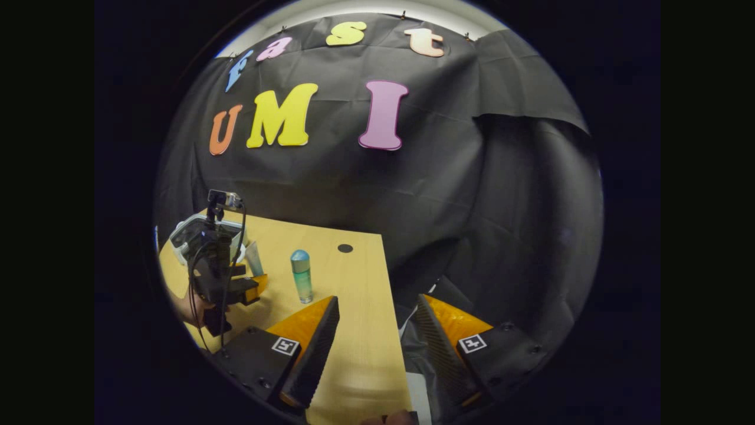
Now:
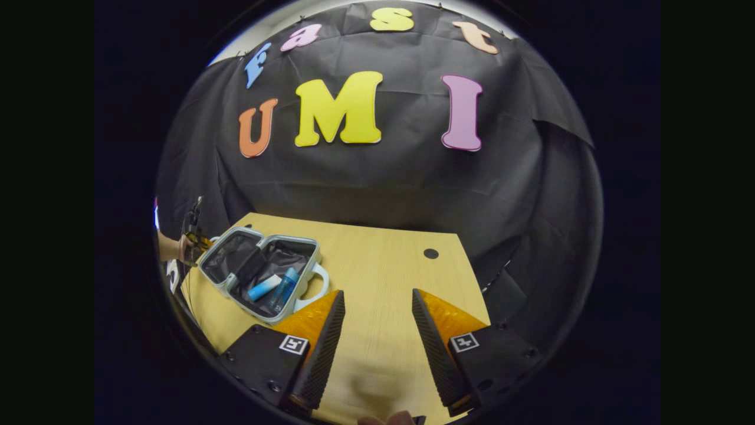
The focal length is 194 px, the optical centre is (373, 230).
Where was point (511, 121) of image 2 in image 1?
[441, 122]
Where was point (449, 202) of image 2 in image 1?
[371, 201]
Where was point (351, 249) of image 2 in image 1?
[273, 240]
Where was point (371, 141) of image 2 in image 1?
[300, 144]
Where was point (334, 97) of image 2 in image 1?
[279, 106]
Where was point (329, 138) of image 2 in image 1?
[270, 141]
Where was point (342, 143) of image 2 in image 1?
[279, 145]
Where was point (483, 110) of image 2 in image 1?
[406, 111]
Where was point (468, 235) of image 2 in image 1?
[391, 235]
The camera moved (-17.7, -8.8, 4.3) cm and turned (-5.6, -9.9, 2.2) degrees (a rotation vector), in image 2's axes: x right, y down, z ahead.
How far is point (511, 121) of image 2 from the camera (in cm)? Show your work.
Same point in image 1: (441, 122)
Lens distortion: too large to triangulate
Estimated depth ~ 48.4 cm
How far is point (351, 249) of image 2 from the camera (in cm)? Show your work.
Same point in image 1: (273, 240)
Lens distortion: too large to triangulate
Estimated depth ~ 66.4 cm
